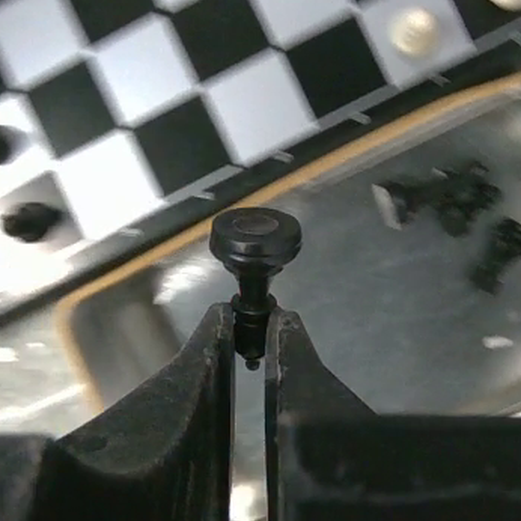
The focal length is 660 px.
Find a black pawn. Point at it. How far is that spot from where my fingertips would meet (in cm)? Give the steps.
Where the fingertips would meet: pixel (259, 323), depth ≈ 14.9 cm
Black pawn: pixel (35, 217), depth ≈ 25.2 cm
Forward = object depth − fingertip depth = 25.2 − 14.9 = 10.3 cm
Right of the fingertips ≈ -9.0 cm
Down from the fingertips ≈ -2.8 cm
Total distance = √(forward² + right² + down²) = √(10.3² + (-9.0)² + (-2.8)²) = 14.0 cm
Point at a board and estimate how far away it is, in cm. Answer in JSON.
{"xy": [158, 14], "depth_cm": 24.3}
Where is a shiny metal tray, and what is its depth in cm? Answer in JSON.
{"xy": [438, 348], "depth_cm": 25.8}
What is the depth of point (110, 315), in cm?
26.5
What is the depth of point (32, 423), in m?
0.28
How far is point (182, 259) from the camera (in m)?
0.26
